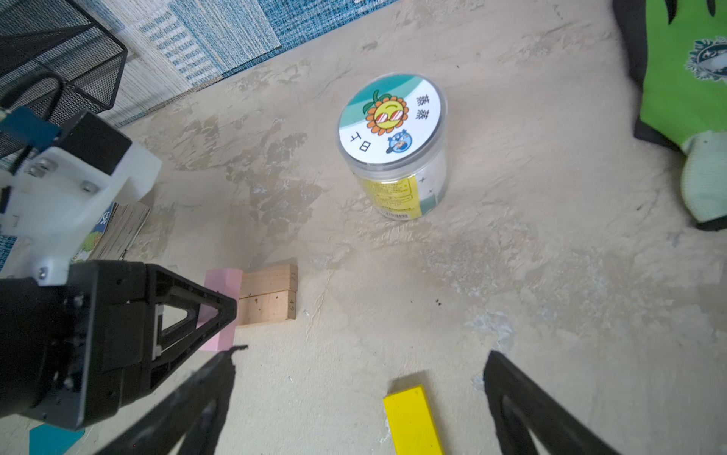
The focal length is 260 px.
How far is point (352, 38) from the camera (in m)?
0.375
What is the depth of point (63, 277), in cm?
12.2
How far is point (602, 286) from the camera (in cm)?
18.2
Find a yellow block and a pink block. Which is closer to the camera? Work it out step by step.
Yellow block: pixel (415, 436), depth: about 17.2 cm
Pink block: pixel (225, 280), depth: about 21.4 cm
Comparison: 17.2 < 21.4
Answer: yellow block
